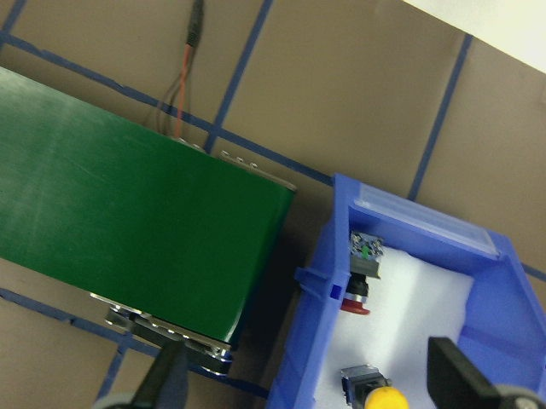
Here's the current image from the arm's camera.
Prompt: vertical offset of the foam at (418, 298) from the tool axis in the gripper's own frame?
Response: The up/down move of the end effector in its own frame that lines it up with the foam at (418, 298) is 0.066 meters down.

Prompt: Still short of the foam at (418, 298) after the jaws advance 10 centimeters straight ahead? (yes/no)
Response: Yes

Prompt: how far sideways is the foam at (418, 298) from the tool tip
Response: Probably 0.135 meters to the right.

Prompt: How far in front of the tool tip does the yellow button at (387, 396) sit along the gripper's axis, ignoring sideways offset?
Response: Around 0.164 meters forward.

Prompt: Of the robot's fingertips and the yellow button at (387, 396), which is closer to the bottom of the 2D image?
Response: The yellow button at (387, 396) is nearer the bottom of the 2D image than the robot's fingertips.

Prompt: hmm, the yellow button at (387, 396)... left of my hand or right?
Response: Right, no doubt.

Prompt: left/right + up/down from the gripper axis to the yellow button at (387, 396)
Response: You'd move 0.084 meters to the right and 0.125 meters down.

